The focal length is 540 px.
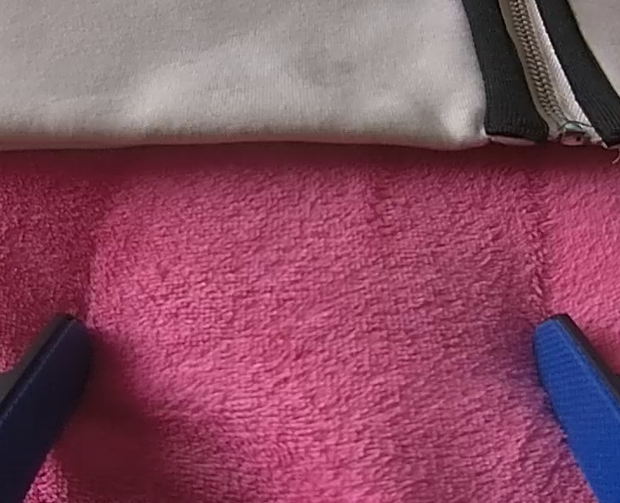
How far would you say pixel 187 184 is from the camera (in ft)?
0.420

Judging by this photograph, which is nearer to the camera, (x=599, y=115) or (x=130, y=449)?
(x=130, y=449)

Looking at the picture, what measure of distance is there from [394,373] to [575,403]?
37 millimetres

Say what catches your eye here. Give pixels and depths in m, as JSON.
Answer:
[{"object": "pink fleece blanket", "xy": [304, 287], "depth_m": 0.116}, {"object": "beige zip-up jacket", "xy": [175, 44], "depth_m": 0.141}]

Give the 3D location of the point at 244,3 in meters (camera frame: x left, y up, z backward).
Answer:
(0.021, 0.077, -0.153)

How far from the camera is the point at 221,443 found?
0.098 metres

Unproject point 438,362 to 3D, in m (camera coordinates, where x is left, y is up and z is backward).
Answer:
(-0.027, -0.024, -0.108)

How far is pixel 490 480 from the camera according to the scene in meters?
0.094

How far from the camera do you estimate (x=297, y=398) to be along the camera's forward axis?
0.103 meters

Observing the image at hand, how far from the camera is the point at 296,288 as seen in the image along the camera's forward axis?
116 millimetres

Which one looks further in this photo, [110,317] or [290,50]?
[290,50]

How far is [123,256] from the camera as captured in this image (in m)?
0.118

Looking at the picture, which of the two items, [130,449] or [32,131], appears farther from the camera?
[32,131]

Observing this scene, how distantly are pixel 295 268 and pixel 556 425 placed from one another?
67 millimetres

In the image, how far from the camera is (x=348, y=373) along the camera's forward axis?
0.106 m

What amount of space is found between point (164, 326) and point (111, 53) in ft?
0.263

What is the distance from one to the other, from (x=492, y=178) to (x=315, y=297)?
57 mm

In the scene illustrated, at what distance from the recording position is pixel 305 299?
114 millimetres
